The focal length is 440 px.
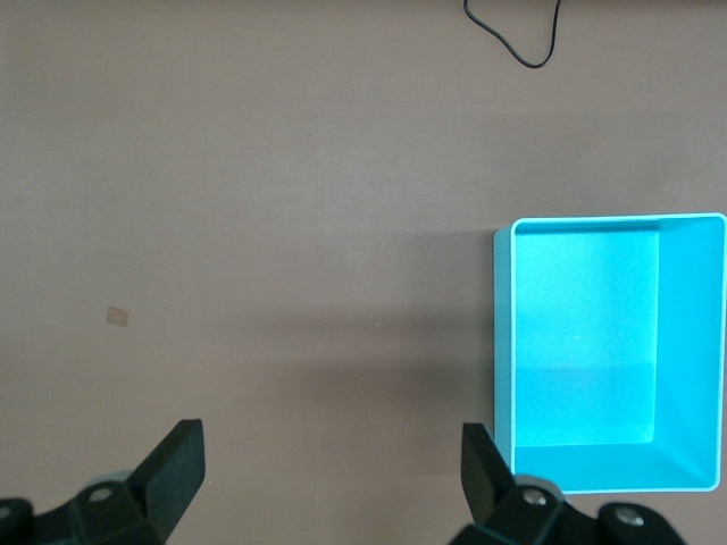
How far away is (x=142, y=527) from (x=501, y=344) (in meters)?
0.51

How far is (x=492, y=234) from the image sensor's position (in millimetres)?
584

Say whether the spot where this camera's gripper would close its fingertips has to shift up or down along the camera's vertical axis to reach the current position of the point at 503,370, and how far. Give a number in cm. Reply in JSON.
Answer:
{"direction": "down", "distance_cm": 5.9}

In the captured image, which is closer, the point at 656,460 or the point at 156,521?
the point at 156,521

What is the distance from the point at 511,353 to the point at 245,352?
0.34 m

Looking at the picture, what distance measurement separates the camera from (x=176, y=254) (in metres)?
0.59

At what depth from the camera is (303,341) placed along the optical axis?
0.60 m

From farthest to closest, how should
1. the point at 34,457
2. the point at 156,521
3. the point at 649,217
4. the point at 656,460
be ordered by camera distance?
the point at 34,457 > the point at 656,460 > the point at 649,217 > the point at 156,521

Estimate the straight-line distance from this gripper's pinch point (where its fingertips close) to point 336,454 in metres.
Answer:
0.48

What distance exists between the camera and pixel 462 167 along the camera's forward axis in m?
0.58

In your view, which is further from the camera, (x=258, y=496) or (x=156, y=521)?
(x=258, y=496)

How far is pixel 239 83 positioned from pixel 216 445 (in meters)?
0.49

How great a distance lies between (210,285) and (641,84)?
0.63 m

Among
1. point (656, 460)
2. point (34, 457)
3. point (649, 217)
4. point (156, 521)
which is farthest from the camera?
point (34, 457)

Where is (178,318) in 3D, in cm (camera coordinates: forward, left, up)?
(59.5, 25.4, -6.0)

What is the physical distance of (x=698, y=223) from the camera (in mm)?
526

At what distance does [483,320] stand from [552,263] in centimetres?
12.0

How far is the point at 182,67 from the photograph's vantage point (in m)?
0.57

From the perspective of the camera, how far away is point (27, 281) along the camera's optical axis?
1.942 ft

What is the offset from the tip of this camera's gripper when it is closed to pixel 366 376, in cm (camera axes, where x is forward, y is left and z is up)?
(43.5, -1.1, -7.9)

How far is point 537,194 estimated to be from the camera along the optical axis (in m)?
0.58

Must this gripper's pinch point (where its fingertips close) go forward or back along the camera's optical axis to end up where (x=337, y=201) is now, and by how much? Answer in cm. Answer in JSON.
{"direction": "forward", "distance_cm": 41.8}

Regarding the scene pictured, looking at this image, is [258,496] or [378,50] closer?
[378,50]

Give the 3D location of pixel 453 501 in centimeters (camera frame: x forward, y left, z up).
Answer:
(61.2, -12.3, -31.8)

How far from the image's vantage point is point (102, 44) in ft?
1.86

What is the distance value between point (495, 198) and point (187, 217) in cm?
41.0

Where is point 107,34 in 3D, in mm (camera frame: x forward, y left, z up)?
(567, 337, 313)
